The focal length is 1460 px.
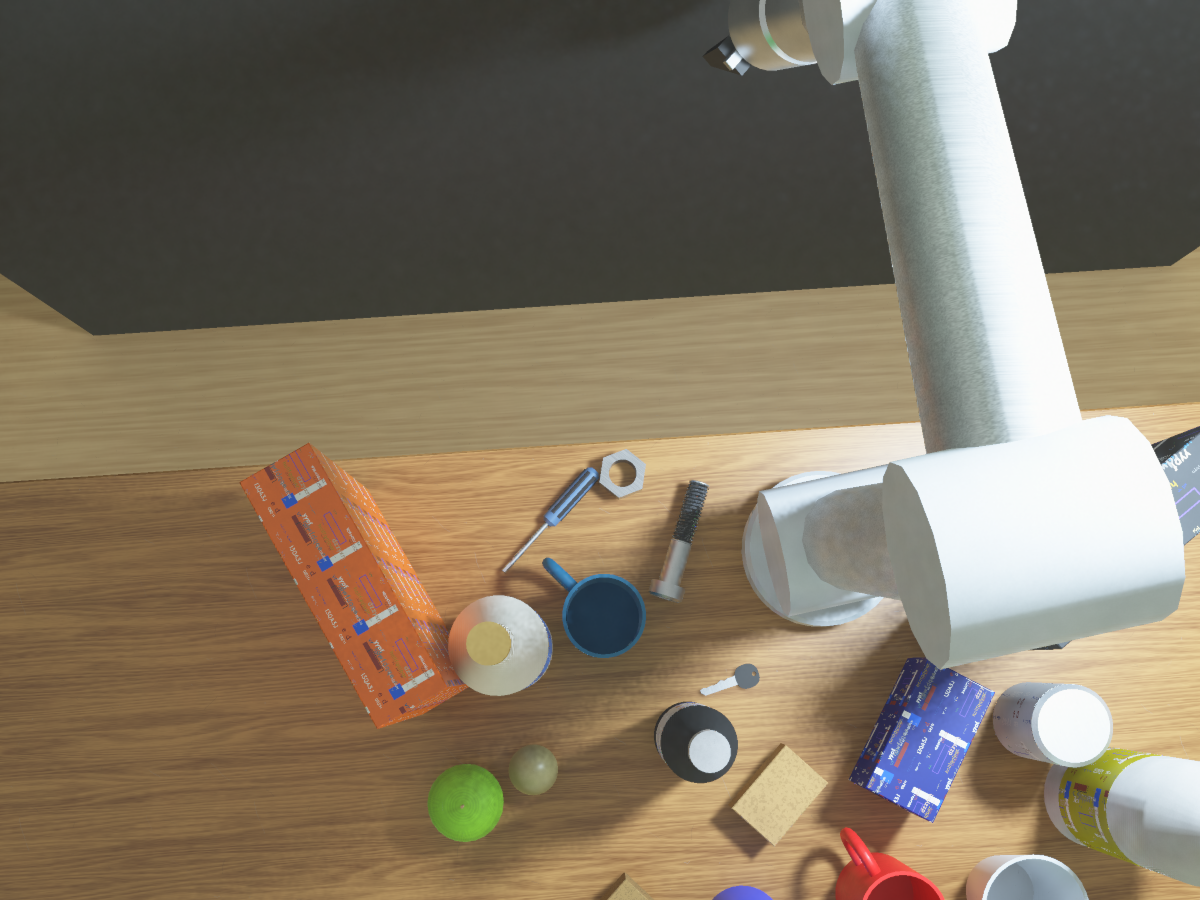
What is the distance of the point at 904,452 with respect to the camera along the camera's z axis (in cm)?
132.9

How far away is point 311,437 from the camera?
7.406ft

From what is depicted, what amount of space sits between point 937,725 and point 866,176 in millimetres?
783

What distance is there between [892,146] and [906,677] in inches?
22.36

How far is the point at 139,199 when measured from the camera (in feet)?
5.456

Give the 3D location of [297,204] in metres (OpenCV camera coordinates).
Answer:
(-0.355, -0.288, 1.719)

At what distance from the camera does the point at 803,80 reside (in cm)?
145.0

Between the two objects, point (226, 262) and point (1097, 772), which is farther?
point (226, 262)

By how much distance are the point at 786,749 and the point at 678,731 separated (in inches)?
6.47

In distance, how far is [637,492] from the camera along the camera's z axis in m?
1.318

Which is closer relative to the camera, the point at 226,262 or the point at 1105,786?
the point at 1105,786

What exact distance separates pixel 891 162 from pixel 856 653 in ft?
1.897

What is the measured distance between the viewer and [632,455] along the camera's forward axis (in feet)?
4.282

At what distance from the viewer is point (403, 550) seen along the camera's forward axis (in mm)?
1311

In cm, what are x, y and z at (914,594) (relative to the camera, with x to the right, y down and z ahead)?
(15.8, 7.2, 73.3)

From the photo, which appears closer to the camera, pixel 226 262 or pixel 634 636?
pixel 634 636

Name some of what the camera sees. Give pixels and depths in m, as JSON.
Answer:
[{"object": "box", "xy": [921, 737], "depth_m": 1.212}, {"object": "key", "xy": [738, 679], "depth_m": 1.295}]

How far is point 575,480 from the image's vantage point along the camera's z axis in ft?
4.302
